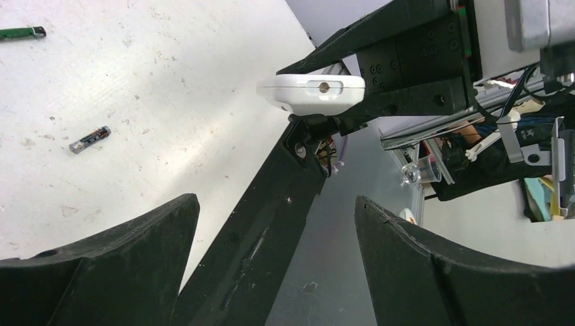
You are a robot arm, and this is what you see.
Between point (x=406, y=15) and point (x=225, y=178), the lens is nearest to point (x=406, y=15).
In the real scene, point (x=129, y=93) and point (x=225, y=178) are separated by 17 centimeters, point to point.
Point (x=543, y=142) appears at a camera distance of 71 centimeters.
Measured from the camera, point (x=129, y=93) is 36 centimeters away.
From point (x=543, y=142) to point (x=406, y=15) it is 77 centimeters.
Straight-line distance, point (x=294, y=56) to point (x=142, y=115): 40 centimeters.
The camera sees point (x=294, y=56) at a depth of 66 centimeters.
